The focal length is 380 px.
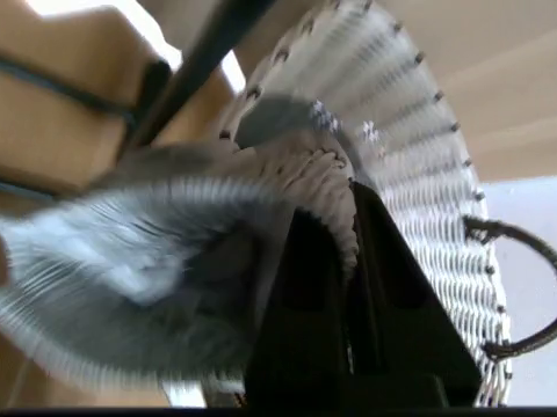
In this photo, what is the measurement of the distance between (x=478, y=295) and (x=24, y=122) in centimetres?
67.0

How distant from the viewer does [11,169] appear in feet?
1.920

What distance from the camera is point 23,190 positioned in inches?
23.32

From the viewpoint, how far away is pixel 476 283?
0.409 metres

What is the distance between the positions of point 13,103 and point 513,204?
3.168 ft

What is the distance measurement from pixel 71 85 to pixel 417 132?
533mm

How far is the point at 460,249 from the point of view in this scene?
0.418 m

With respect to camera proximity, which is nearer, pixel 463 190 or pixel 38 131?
pixel 463 190

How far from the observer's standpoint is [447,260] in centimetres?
43.0

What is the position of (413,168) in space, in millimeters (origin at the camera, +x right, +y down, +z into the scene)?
(157, -46, 424)

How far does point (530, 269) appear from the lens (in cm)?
75.3

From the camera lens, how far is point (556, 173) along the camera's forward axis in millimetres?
760

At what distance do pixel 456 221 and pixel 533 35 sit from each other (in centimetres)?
32.1

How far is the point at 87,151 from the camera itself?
63.5 cm

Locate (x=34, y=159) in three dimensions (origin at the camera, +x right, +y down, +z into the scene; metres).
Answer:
(-0.368, -0.075, 0.599)

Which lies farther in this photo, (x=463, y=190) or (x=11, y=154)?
(x=11, y=154)

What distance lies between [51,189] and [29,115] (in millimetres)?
114

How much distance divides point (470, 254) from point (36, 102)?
2.121 feet

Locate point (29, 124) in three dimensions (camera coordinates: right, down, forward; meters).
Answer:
(-0.370, -0.126, 0.592)

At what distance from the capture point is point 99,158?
2.109ft
